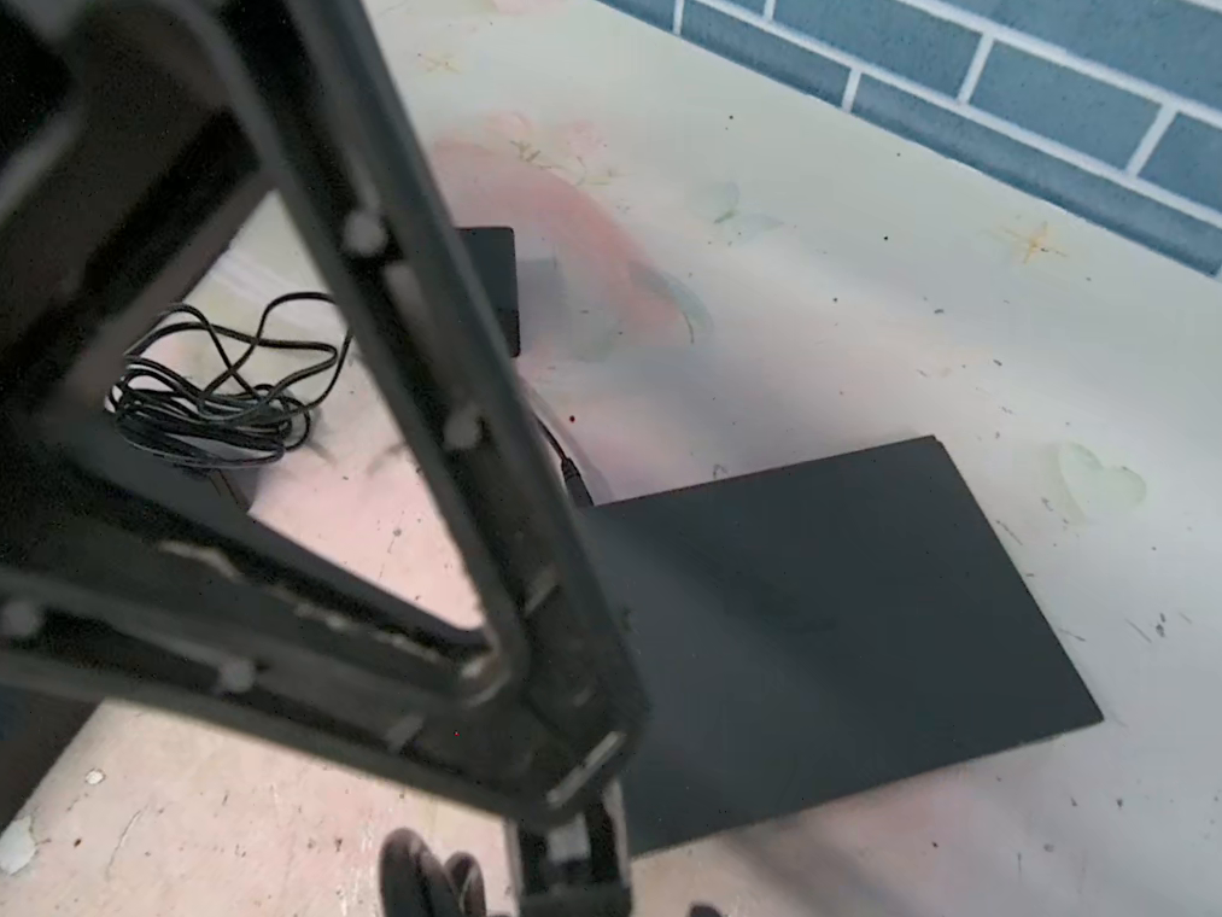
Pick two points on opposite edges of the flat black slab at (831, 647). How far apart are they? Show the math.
Physical size ≈ 10.8 cm
Edges: (782, 468), (870, 790)
Apparent size = sqrt((870 - 782)^2 + (790 - 468)^2) = 334 px
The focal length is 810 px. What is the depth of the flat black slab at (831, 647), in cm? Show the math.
Distance from the camera = focal length * physical size / apparent size = 810 * 10.8 / 334 = 26.2 cm
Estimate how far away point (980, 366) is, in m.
0.353
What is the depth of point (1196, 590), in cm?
29.5
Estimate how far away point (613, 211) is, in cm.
39.8
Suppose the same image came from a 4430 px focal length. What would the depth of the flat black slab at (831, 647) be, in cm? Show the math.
Distance from the camera = focal length * physical size / apparent size = 4430 * 10.8 / 334 = 143.2 cm
